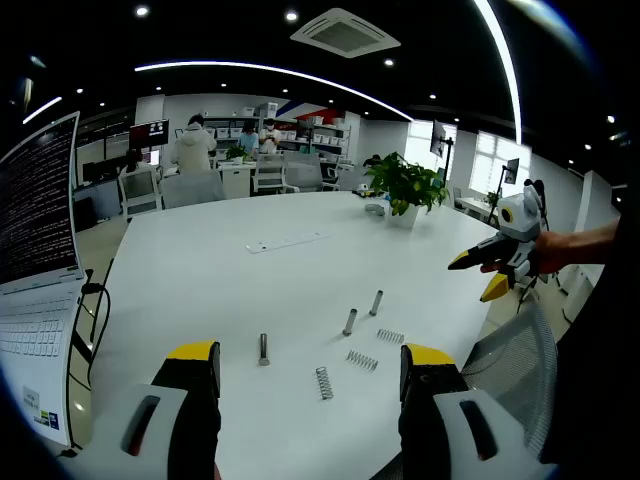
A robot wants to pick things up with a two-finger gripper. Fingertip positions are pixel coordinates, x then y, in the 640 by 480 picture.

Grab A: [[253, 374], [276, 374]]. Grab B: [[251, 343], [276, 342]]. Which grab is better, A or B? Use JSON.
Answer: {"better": "B", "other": "misses"}

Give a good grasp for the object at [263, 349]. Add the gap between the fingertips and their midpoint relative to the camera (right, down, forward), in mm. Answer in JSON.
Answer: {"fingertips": [[253, 349], [274, 348]], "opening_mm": 35, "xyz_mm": [-83, 162, 311]}

